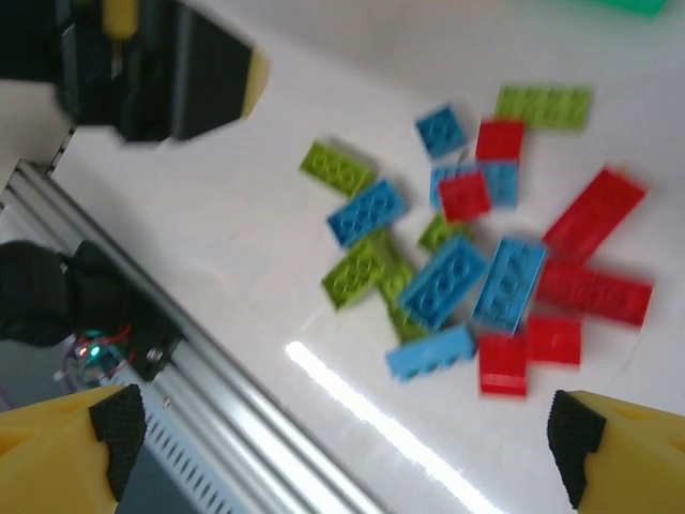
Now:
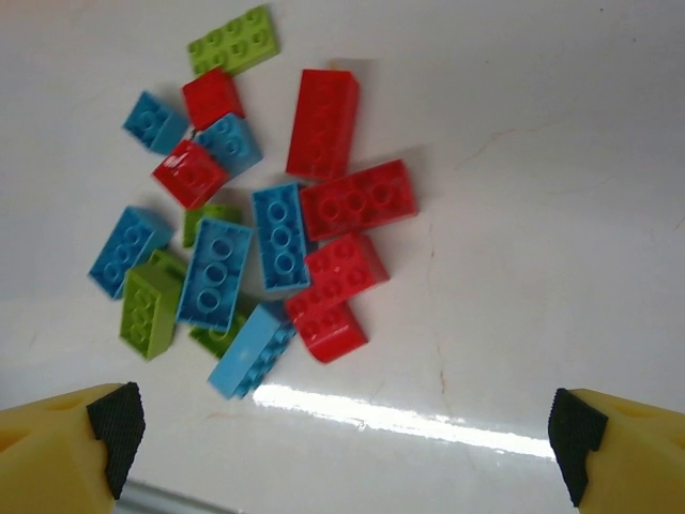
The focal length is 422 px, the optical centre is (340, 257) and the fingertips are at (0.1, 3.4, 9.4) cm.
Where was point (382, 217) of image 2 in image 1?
[607, 317]
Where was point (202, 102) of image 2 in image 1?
[494, 141]
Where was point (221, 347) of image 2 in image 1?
[407, 334]
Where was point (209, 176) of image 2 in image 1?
[476, 206]
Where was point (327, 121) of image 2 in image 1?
[600, 216]
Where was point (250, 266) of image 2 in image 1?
[472, 292]
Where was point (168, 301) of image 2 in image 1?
[384, 276]
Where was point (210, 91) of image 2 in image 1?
[505, 136]
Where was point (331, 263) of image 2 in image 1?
[538, 329]
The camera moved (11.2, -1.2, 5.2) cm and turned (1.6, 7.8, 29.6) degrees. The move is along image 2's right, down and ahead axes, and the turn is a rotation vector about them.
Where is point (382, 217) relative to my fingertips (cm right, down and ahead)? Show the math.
In image 1: (607, 317)
Lens distortion: small
With the camera's turn undone = (607, 317) rotated by (-1.6, -7.8, -29.6) degrees = (533, 208)
Disparity in x = 533 - 382 = 151 px
Pixels from centre = 533 - 340 = 193 px
Depth = (focal length · move right - pixels from centre · move ahead) / disparity = (422 · 11.2 - 193 · 5.2) / 151 = (4726.4 - 1003.6) / 151 = 3722.8 / 151 = 24.7 cm
Right of the camera = (x - centre x) · depth / focal length = (382 - 340) · 24.7 / 422 = 2.5 cm
Down from the camera = (y - centre y) · depth / focal length = (217 - 257) · 24.7 / 422 = -2.3 cm
From the fingertips = (right, down, depth) - fingertips = (2.5, -2.3, 24.7) - (0.1, 3.4, 9.4) = (2.4, -5.7, 15.3) cm
Would the fingertips close on that exact spot? no
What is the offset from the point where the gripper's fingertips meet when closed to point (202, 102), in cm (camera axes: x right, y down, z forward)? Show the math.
In image 1: (494, 141)
Lens distortion: small
With the camera's turn undone = (494, 141) rotated by (-1.6, -7.8, -29.6) degrees = (363, 112)
Disparity in x = 363 - 202 = 161 px
Pixels from centre = 363 - 340 = 23 px
Depth = (focal length · move right - pixels from centre · move ahead) / disparity = (422 · 11.2 - 23 · 5.2) / 161 = (4726.4 - 119.6) / 161 = 4606.8 / 161 = 28.6 cm
Right of the camera = (x - centre x) · depth / focal length = (202 - 340) · 28.6 / 422 = -9.4 cm
Down from the camera = (y - centre y) · depth / focal length = (102 - 257) · 28.6 / 422 = -10.5 cm
From the fingertips = (right, down, depth) - fingertips = (-9.4, -10.5, 28.6) - (0.1, 3.4, 9.4) = (-9.5, -13.9, 19.2) cm
Would the fingertips close on that exact spot? no
